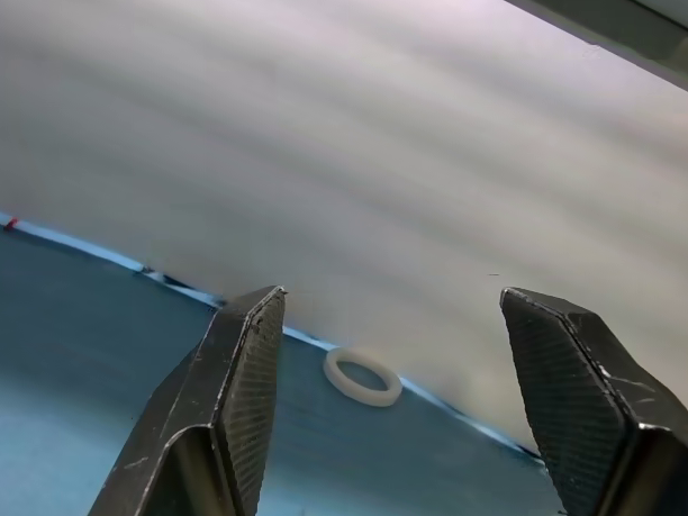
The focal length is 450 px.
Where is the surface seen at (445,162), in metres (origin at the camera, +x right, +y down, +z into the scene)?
(0.116, -0.108, 0.505)

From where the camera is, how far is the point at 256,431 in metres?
0.078

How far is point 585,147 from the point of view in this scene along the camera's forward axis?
48.4cm

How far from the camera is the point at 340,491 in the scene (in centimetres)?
35.2

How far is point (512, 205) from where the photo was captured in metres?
0.514

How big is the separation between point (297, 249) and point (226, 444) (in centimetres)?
48.2

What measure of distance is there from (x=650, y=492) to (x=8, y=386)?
15.05 inches

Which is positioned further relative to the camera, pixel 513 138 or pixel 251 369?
pixel 513 138

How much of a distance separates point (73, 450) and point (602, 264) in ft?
1.805

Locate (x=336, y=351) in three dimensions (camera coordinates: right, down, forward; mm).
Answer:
(-9, 117, 555)

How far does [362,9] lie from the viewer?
45.7 centimetres

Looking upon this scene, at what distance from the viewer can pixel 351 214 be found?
0.529 m

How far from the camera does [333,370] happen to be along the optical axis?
51.3cm

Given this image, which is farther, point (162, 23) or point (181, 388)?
point (162, 23)

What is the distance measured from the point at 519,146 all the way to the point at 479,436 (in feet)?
1.131

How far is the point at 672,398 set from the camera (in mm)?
63

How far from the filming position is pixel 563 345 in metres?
0.077

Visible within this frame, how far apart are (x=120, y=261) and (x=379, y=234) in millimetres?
324

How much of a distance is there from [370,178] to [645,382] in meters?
0.466

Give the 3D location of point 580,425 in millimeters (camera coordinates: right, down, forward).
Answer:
(38, 27, 70)
